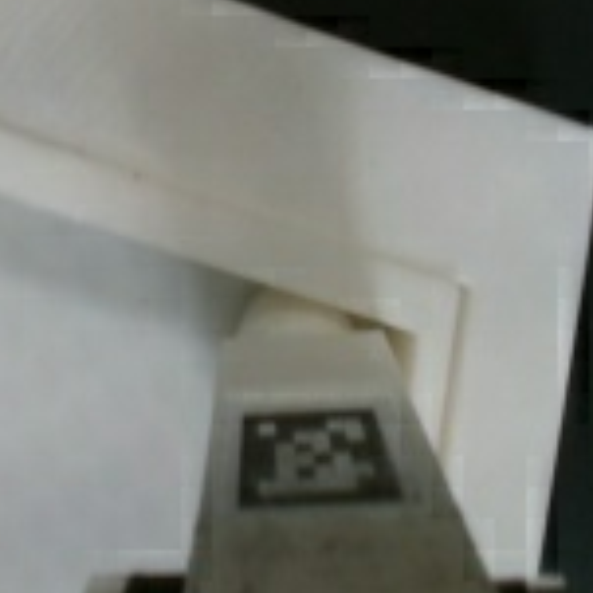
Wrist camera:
Input: Need depth of the spot at pixel [123, 398] from the camera.
Output: 14.6 centimeters
Input: I'd like the distance from the camera to the spot at pixel [45, 233].
Output: 14.1 centimeters
Input: Give me the depth of the spot at pixel [29, 237].
Output: 14.1 centimeters
Input: Judging from the image, how far is the spot at pixel [465, 21] from the spot at pixel [123, 398]?
Output: 9.2 centimeters
Input: Guess how far the spot at pixel [147, 331] is from the lens.
Output: 14.5 centimeters
Input: how much further back is the spot at pixel [465, 21] compared to the spot at pixel [426, 104]
Output: 2.4 centimeters
Input: What's the camera depth reading for the spot at pixel [469, 347]?
Output: 12.1 centimeters
